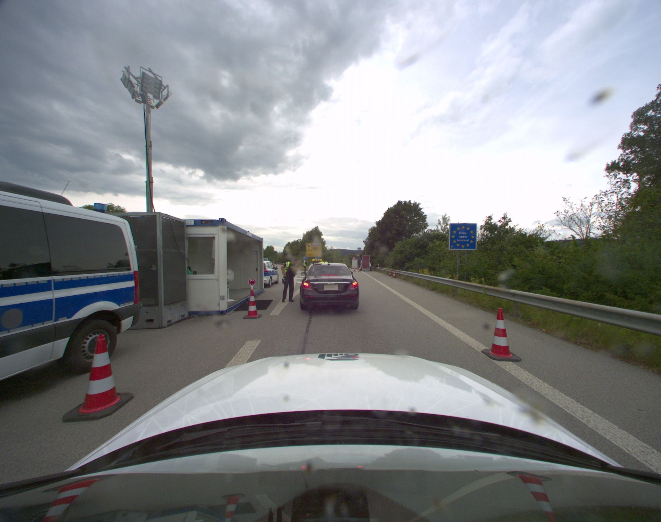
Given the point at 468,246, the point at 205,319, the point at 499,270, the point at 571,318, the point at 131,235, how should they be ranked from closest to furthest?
the point at 131,235 < the point at 571,318 < the point at 205,319 < the point at 499,270 < the point at 468,246

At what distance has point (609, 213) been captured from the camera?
9.32 m

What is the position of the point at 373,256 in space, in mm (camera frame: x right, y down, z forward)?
(9338, -779, 59783)

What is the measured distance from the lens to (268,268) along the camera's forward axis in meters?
15.0

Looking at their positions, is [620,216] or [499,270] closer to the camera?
[620,216]

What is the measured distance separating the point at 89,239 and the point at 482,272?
49.2 ft

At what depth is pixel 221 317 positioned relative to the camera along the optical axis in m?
6.86

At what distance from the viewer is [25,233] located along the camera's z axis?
384 centimetres

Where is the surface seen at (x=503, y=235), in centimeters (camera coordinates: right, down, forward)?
(1150, -162, 1692)

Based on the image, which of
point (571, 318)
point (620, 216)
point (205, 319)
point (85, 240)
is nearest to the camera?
point (85, 240)

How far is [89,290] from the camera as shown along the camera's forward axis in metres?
3.48

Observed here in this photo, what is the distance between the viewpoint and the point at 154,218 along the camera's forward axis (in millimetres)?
6480

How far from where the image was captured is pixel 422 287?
47.5 feet

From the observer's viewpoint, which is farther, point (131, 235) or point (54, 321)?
point (131, 235)

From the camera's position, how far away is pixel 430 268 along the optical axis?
20137 mm

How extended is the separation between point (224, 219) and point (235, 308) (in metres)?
2.86

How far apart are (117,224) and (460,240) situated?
47.8ft

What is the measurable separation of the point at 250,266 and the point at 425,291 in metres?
9.20

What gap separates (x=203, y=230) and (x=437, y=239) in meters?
23.1

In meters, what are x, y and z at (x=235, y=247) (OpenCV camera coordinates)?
(-5.25, -0.65, 13.04)

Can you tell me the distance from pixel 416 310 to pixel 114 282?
7.14 m

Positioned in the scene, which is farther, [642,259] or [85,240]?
[642,259]

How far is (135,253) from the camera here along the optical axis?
430cm
